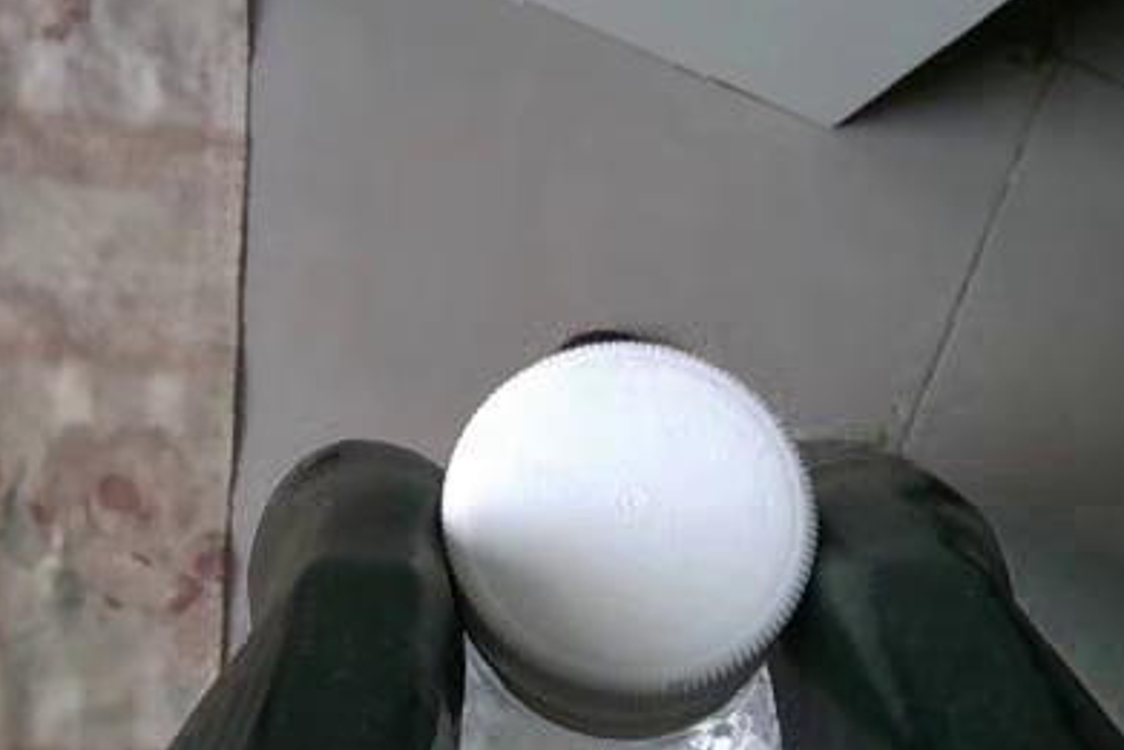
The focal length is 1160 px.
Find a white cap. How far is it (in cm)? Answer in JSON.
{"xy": [628, 515], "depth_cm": 8.0}
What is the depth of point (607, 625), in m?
0.079
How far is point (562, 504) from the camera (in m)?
0.081
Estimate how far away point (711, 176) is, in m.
0.630
